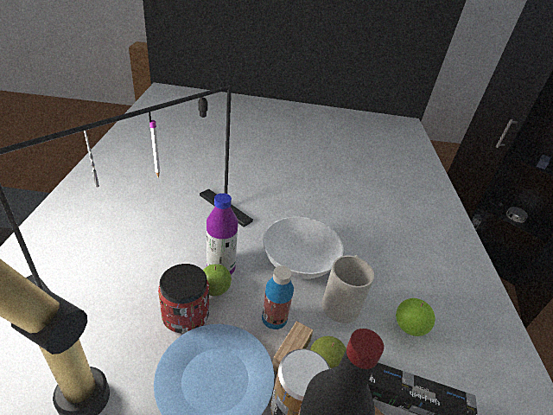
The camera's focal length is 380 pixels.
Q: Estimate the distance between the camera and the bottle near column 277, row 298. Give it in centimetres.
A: 63.1 centimetres
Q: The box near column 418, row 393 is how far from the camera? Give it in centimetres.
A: 58.1 centimetres
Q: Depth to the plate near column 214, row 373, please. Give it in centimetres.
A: 60.5 centimetres
